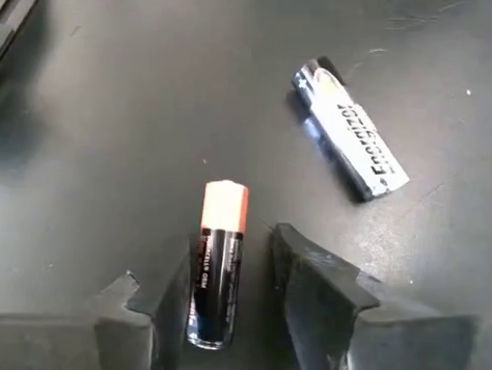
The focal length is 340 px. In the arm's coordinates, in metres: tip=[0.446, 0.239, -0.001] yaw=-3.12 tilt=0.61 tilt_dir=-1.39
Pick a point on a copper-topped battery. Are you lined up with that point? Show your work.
Copper-topped battery: pixel (215, 272)
Going straight down, the gripper lands at: (229, 248)
Gap right in the image ≈ -0.004 m
Gap up in the image ≈ -0.008 m
Image right, in the arm's axes = (cos(yaw), sin(yaw)) = (cos(-3.12), sin(-3.12)) = (-1.000, -0.022)
Image up, in the arm's axes = (-sin(yaw), cos(yaw)) = (0.022, -1.000)
Move = gap right * image right + gap up * image up = -0.004 * (-1.000, -0.022) + (-0.008) * (0.022, -1.000) = (0.004, 0.008) m
New position = tip + move = (0.446, 0.239) + (0.004, 0.008) = (0.450, 0.247) m
Distance to move = sqrt(0.004^2 + 0.008^2) = 0.009 m
Lined up (within 0.02 m)? 0.009 < 0.02, so yes
